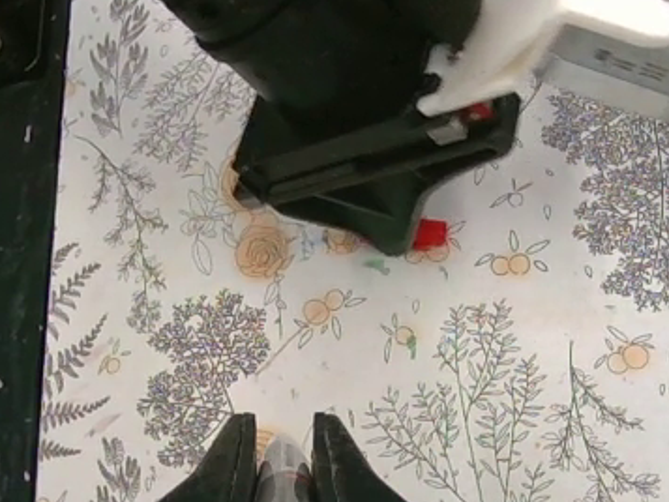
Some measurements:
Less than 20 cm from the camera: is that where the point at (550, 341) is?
no

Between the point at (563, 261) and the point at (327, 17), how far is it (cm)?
I get 16.3 cm.

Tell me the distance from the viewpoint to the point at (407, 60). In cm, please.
The camera is 22.3 cm from the point at (407, 60).

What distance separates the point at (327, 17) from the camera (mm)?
I'd estimate 213 mm.

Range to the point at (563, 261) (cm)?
The camera is 32.2 cm from the point at (563, 261).

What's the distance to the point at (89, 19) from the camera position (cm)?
Depth: 44.7 cm.

